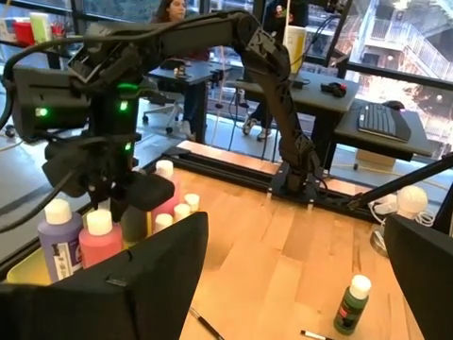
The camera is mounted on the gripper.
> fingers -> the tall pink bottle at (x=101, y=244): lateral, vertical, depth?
21.4 centimetres to the left, 15.3 centimetres down, 22.2 centimetres forward
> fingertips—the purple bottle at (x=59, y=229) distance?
38.6 centimetres
